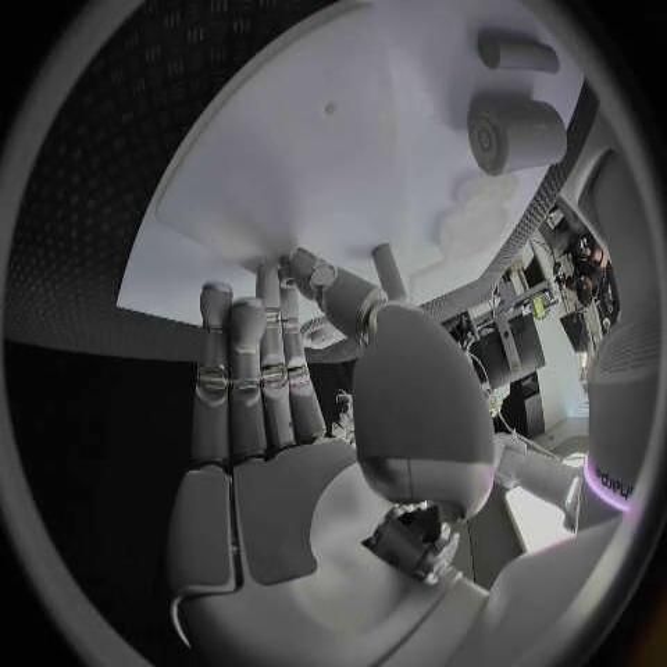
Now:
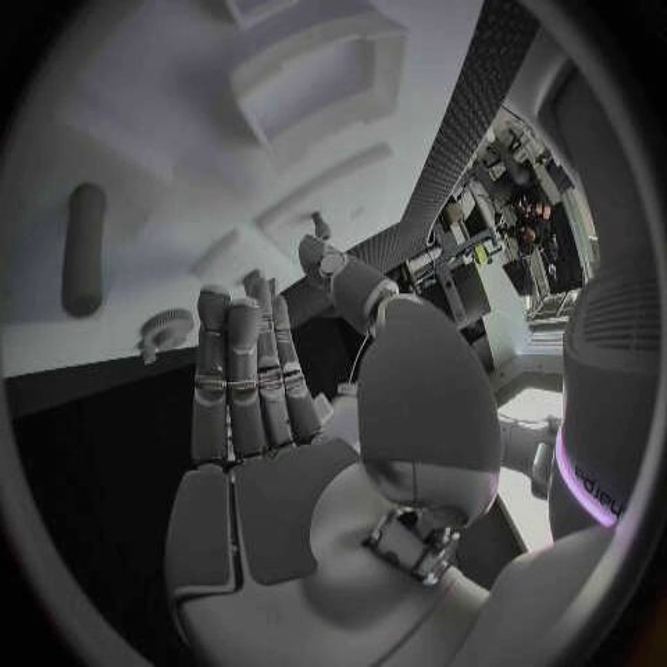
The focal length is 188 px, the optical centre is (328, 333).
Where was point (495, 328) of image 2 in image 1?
[549, 386]
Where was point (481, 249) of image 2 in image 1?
[538, 301]
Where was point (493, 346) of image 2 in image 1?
[546, 405]
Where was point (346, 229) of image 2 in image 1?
[446, 286]
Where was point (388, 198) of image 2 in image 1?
[475, 268]
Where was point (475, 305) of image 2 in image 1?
[531, 357]
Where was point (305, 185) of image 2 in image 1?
[441, 262]
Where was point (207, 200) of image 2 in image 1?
[403, 262]
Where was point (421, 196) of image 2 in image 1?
[493, 264]
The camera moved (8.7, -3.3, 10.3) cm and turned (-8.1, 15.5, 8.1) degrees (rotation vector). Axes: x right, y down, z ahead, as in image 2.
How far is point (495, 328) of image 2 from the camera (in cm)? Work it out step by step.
Match in image 1: (549, 386)
Lens distortion: too large to triangulate
Depth by eye ≈ 301.1 cm
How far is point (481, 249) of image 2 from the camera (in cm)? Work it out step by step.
Match in image 1: (538, 301)
Lens distortion: too large to triangulate
Depth by eye ≈ 107.5 cm
